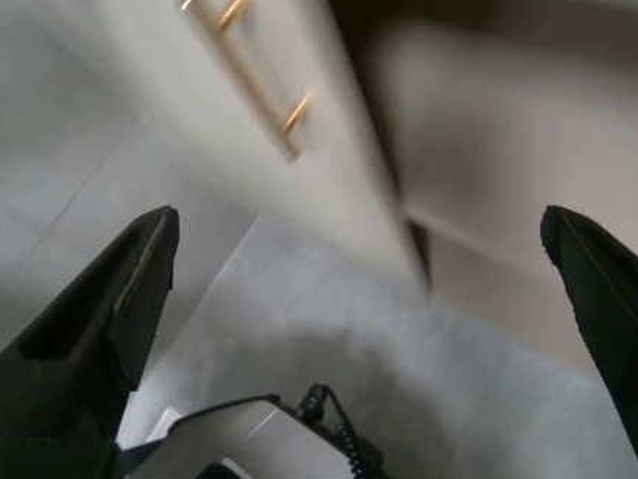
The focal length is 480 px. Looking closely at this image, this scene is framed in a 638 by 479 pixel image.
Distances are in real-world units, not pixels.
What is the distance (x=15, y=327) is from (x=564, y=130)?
0.757 metres

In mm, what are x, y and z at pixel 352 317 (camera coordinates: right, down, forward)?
(61, 139, 856)

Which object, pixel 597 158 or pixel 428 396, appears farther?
pixel 428 396

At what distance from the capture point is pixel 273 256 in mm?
952

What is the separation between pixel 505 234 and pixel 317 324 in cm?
51.0

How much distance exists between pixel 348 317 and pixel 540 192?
0.492 meters

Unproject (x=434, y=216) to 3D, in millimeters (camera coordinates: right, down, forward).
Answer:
(111, -22, 455)

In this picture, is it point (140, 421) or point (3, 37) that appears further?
point (140, 421)

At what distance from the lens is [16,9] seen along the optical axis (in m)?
0.472

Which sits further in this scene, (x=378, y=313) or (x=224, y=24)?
(x=378, y=313)

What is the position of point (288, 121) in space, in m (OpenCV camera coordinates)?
(-0.023, -0.089, 0.359)

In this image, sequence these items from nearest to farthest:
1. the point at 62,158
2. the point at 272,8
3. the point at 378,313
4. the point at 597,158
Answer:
the point at 272,8, the point at 597,158, the point at 62,158, the point at 378,313

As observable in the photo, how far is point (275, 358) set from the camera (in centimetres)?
89.1

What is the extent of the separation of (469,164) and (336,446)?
15.31 inches

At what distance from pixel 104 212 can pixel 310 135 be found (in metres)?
0.435

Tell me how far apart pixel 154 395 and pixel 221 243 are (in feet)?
1.104

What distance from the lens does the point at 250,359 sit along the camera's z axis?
0.909m

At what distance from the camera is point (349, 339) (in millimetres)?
846

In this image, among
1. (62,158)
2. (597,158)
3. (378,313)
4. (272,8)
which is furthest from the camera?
(378,313)

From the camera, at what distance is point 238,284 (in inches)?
37.90

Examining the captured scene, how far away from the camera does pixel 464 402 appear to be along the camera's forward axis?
732 mm

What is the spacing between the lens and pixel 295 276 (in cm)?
92.2

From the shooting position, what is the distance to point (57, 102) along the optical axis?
55.4 centimetres
